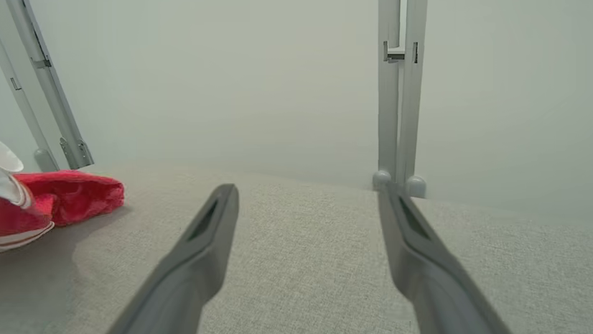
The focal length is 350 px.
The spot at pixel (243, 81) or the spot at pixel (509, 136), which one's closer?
the spot at pixel (509, 136)
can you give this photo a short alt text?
gripper over a grey surface, red item at left
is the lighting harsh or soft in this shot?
it's soft and fairly even, with only a faint shadow on the left.
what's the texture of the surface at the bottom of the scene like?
it's a finely speckled, fabric-like grey surface.
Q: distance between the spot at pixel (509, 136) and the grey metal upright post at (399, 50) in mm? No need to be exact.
239 mm
